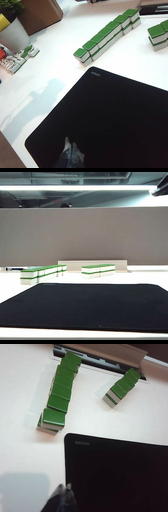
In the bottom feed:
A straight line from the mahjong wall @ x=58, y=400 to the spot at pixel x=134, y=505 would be 10.7 inches long.
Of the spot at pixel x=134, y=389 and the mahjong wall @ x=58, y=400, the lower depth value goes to the mahjong wall @ x=58, y=400.
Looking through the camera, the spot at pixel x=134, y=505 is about 13.4 inches away.
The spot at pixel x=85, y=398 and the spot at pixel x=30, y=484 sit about 10.4 inches from each other.
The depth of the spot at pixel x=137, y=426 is 18.8 inches.
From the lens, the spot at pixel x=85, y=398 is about 17.2 inches away.
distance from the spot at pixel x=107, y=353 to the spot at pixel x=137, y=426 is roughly 11.9 inches
